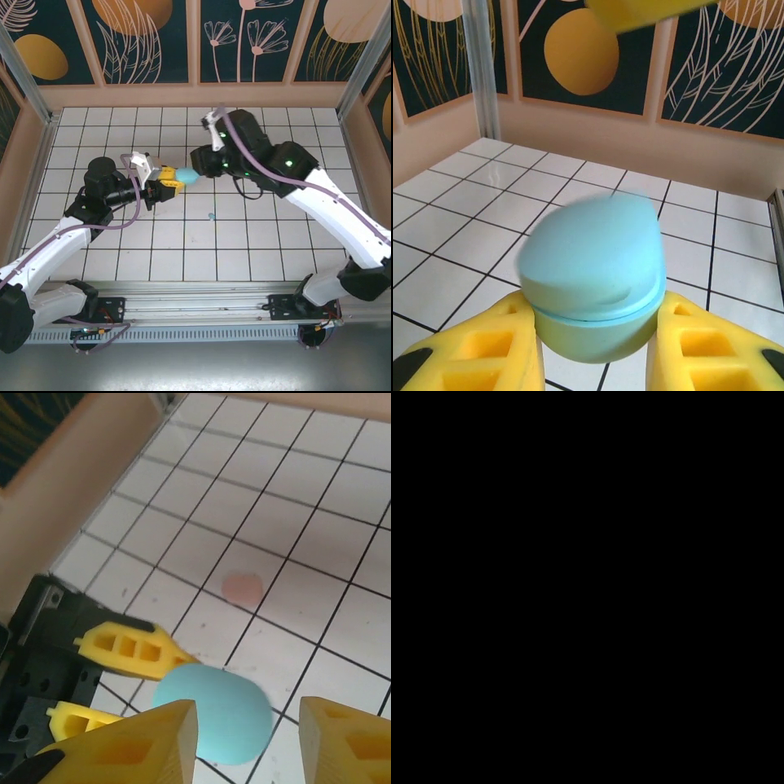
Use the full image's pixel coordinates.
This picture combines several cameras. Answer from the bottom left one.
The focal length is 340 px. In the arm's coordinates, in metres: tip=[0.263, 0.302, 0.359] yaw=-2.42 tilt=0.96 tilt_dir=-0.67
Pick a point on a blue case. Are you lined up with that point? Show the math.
Blue case: pixel (215, 711)
Spot straight below the gripper: (321, 751)
Error right in the image ≈ -0.030 m
Error up in the image ≈ 0.009 m
Image right, in the arm's axes = (cos(yaw), sin(yaw)) = (cos(-2.42), sin(-2.42)) = (-0.751, -0.661)
Image up, in the arm's axes = (-sin(yaw), cos(yaw)) = (0.661, -0.751)
Move = error right · image right + error up · image up = -0.030 · (-0.751, -0.661) + 0.009 · (0.661, -0.751) = (0.028, 0.013) m
Goal = tip + move = (0.263, 0.302) + (0.028, 0.013) = (0.291, 0.315) m
Length of the move = √(0.028² + 0.013²) = 0.031 m
Lined up (within 0.02 m)? 0.031 ≥ 0.02, so no
